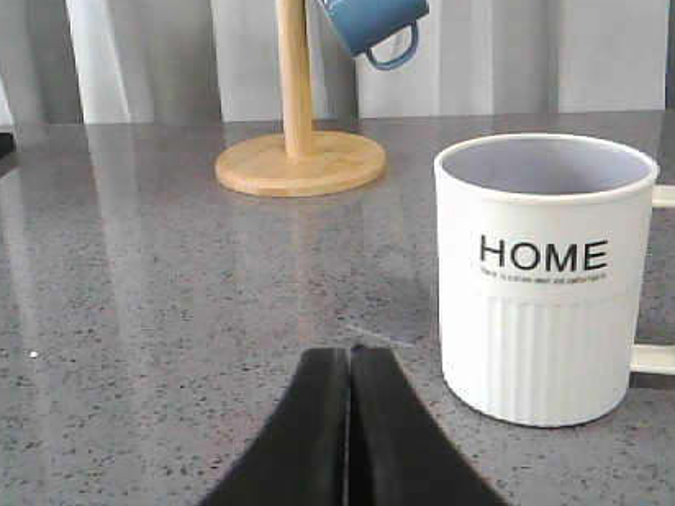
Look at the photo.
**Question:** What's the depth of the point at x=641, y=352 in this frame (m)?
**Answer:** 0.336 m.

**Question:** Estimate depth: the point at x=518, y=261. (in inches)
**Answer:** 11.3 in.

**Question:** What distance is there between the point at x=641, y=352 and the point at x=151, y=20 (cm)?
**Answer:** 59.7 cm.

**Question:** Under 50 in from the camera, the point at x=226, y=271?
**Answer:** Yes.

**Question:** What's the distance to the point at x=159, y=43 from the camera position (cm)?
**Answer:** 78.7 cm.

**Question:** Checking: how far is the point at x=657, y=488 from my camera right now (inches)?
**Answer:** 11.2 in.

